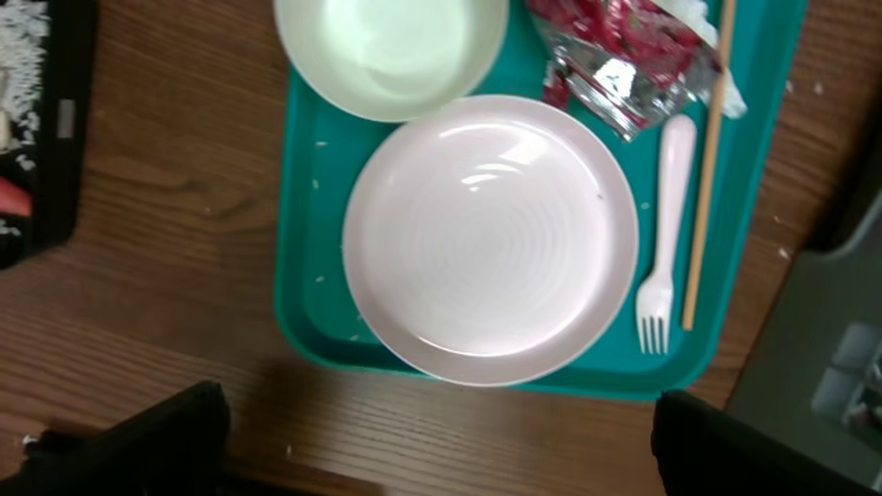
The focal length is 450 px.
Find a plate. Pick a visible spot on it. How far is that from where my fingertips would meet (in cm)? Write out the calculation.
Where the fingertips would meet: at (437, 407), depth ≈ 9.5 cm
Plate: at (491, 239), depth ≈ 30.0 cm
Ahead = object depth - fingertip depth = 30.0 - 9.5 = 20.5 cm
Right of the fingertips ≈ 3.4 cm
Down from the fingertips ≈ -4.1 cm
Distance = √(ahead² + right² + down²) = √(20.5² + 3.4² + (-4.1)²) = 21.2 cm
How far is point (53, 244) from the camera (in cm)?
27.5
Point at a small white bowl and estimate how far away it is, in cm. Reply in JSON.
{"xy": [393, 55], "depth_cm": 27.5}
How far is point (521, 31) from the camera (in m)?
0.278
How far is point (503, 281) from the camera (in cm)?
30.5
